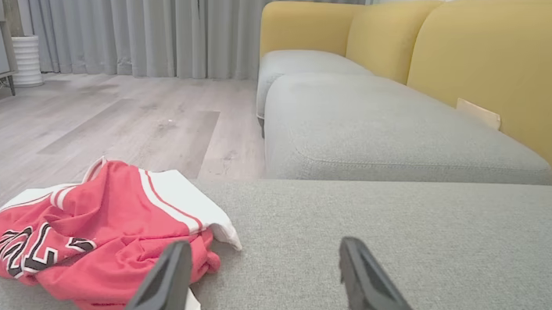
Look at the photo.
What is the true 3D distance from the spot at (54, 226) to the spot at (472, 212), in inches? Approx. 16.9in
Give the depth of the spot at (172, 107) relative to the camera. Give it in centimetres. Approx. 261.2cm
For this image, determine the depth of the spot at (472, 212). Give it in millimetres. Approx. 437mm
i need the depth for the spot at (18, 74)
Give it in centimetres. Approx. 299.0cm
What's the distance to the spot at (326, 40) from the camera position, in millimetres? Approx. 2964mm
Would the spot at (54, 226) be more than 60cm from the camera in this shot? No
